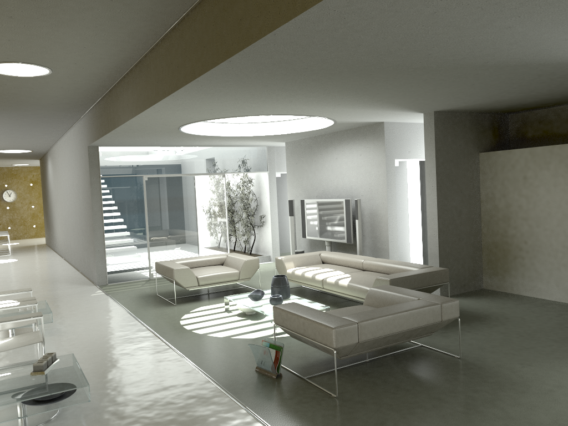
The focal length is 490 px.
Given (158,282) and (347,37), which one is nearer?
(347,37)

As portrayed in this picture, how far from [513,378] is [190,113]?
180 inches

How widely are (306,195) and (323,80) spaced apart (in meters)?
5.52

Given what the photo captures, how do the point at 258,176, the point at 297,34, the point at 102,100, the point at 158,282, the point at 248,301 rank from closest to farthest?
1. the point at 297,34
2. the point at 248,301
3. the point at 102,100
4. the point at 158,282
5. the point at 258,176

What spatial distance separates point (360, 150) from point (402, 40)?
16.6ft

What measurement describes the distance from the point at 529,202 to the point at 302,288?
12.2 feet

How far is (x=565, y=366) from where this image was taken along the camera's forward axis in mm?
4368

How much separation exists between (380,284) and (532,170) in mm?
2837

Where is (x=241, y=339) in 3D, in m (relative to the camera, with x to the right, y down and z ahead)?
(-0.49, 1.45, 5.66)

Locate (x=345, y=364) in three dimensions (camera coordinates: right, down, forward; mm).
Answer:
(592, 1446, 4704)

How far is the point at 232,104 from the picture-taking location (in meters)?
5.67

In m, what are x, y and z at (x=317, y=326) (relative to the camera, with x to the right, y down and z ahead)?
(0.28, 0.95, 4.12)

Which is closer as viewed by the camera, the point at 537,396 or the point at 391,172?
the point at 537,396

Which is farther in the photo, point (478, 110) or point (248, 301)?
point (478, 110)

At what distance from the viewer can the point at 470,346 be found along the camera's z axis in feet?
16.5

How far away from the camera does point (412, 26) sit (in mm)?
3163

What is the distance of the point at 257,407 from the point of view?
3.86 meters

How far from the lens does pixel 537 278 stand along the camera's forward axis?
6.86 meters

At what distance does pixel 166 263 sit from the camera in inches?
315

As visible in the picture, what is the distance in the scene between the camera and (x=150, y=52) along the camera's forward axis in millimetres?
5431

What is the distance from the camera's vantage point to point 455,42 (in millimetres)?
3570

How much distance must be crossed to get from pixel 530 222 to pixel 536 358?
2808 millimetres

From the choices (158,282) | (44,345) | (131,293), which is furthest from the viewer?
(158,282)
